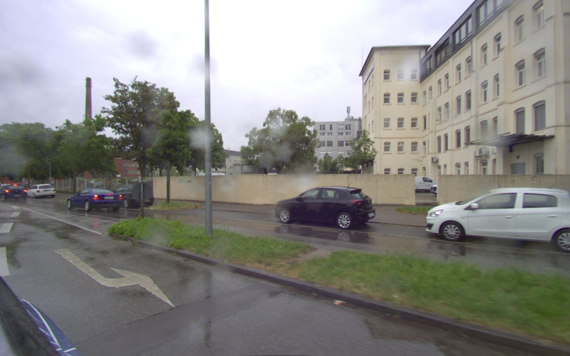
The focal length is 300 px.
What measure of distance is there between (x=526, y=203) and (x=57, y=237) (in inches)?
485

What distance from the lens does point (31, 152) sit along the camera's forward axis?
115 feet

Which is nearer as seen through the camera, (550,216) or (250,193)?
(550,216)

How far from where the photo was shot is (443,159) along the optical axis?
123ft

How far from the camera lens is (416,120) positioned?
148 ft

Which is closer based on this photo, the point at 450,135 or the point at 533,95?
the point at 533,95

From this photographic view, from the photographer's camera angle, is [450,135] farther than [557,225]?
Yes

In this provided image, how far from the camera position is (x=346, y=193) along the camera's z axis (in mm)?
10251

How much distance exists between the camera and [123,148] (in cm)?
3260

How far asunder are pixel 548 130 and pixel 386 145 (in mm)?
25188

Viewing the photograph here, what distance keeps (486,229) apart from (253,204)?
13043 mm

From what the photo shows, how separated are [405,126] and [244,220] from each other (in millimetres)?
39440

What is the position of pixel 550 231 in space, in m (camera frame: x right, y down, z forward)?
(6.50, 1.28, 7.12)

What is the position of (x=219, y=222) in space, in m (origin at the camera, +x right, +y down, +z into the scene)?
(-4.31, 3.12, 20.80)

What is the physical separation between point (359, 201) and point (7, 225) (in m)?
12.4

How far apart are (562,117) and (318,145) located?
53.3 feet

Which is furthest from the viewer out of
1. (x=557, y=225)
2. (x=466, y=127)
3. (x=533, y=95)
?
(x=466, y=127)

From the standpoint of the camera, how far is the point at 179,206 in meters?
17.7

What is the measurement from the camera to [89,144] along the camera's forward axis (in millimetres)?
25254

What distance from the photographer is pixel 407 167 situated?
44.9 meters

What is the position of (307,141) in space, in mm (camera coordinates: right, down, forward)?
(1850, -2336, 20355)

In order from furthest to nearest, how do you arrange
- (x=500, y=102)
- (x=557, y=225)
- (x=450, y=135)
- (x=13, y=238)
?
1. (x=450, y=135)
2. (x=500, y=102)
3. (x=13, y=238)
4. (x=557, y=225)

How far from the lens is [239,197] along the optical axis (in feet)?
64.6
